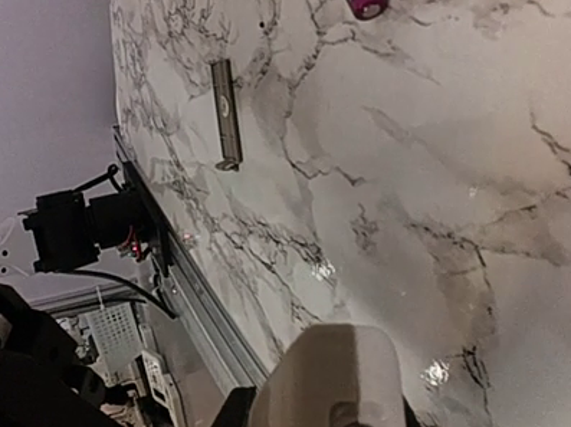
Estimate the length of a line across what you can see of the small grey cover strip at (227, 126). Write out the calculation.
Physical span: about 6.0 cm
Opposite edges: (223, 59), (230, 169)
Apparent span = sqrt((230 - 223)^2 + (169 - 59)^2) = 110 px
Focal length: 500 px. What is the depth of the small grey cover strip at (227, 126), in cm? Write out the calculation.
Depth = focal length * physical span / apparent span = 500 * 6.0 / 110 = 27.3 cm
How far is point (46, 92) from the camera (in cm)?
65.6
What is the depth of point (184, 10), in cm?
30.7
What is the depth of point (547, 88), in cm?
9.6
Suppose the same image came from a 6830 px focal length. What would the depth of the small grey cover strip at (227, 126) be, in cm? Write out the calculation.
Depth = focal length * physical span / apparent span = 6830 * 6.0 / 110 = 372.5 cm
